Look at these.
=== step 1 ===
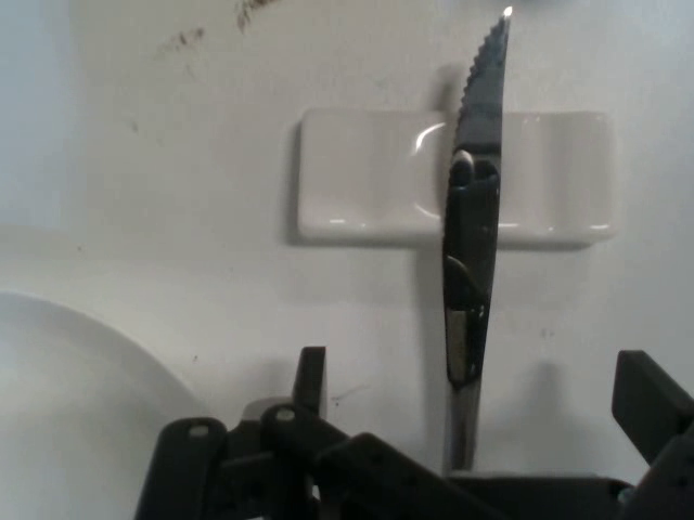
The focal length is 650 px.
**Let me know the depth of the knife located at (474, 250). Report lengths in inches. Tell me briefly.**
About 8.0 inches from the camera.

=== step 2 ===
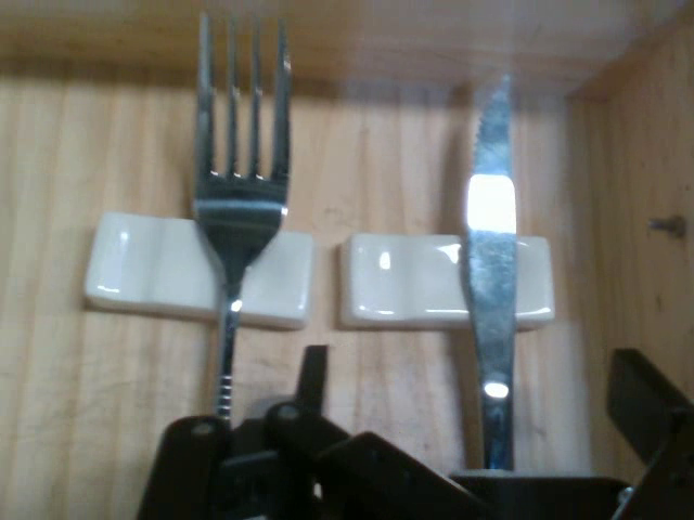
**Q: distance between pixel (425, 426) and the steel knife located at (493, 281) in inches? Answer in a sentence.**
My estimate is 2.3 inches.

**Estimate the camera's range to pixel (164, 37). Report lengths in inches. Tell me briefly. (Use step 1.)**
Looks like 8.5 inches.

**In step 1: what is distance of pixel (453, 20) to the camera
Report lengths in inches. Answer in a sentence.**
The camera is 8.6 inches from pixel (453, 20).

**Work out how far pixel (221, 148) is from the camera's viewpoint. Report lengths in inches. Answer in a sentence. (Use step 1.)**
I'd estimate 8.5 inches.

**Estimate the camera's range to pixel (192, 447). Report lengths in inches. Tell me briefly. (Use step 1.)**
About 4.5 inches.

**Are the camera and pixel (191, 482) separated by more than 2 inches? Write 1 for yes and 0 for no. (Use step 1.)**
1

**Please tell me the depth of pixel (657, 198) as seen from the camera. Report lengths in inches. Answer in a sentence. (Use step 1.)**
The camera is 8.6 inches from pixel (657, 198).

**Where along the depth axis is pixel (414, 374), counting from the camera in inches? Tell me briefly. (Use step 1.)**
8.5 inches, roughly.

